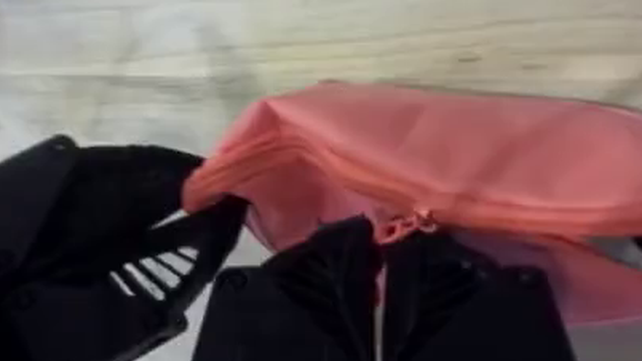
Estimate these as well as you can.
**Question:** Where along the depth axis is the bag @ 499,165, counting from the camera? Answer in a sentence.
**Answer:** It's roughly 7.8 inches from the lens.

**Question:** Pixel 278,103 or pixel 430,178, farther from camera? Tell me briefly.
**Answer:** Pixel 278,103, by depth.

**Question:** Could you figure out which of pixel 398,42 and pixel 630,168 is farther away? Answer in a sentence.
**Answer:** I'd go with pixel 398,42.

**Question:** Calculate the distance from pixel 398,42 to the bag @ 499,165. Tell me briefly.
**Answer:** About 4.5 inches apart.

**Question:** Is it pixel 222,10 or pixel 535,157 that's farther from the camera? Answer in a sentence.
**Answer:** It would be pixel 222,10.

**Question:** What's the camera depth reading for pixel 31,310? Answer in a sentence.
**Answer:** It's 8.7 inches away.

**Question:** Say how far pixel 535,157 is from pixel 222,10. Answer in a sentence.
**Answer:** They're about 9.0 inches apart.

